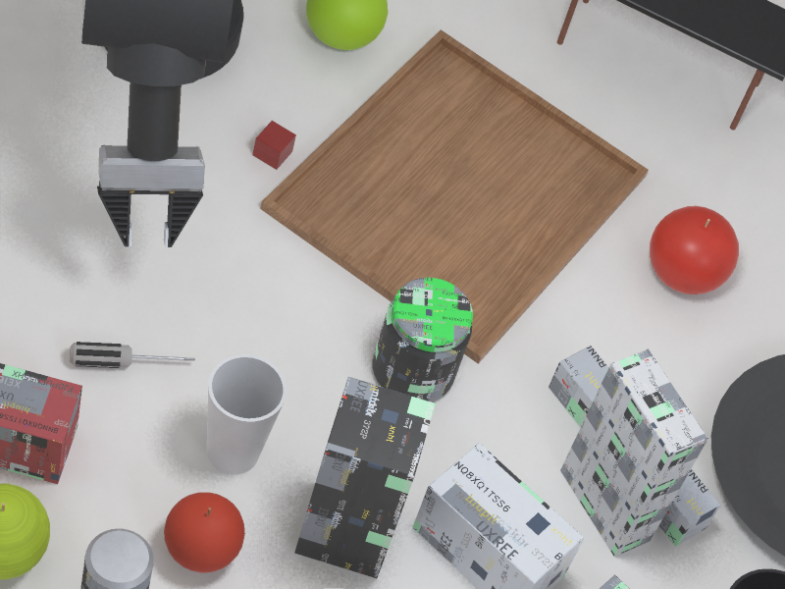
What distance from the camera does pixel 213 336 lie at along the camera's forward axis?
2.030 metres

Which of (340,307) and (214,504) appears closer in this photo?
(214,504)

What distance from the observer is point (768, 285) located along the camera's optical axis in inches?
85.58

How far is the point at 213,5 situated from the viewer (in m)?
1.812

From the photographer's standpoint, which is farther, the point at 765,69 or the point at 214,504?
the point at 765,69

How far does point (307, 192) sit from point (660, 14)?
0.392 metres

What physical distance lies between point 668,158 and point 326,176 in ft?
1.151

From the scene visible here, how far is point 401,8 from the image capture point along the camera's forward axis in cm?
229.2

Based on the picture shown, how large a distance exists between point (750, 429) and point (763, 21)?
42.5cm

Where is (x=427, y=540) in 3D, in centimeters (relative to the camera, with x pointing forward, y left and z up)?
(194.9, -3.0, -21.3)

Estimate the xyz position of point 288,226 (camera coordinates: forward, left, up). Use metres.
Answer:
(2.108, 0.097, 0.064)

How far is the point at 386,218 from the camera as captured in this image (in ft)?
7.004

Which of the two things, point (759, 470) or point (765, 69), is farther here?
point (765, 69)

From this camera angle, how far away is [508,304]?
2.103 metres

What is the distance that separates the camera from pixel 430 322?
1.957m

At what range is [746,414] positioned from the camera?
2.068 meters

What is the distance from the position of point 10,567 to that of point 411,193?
56.7cm

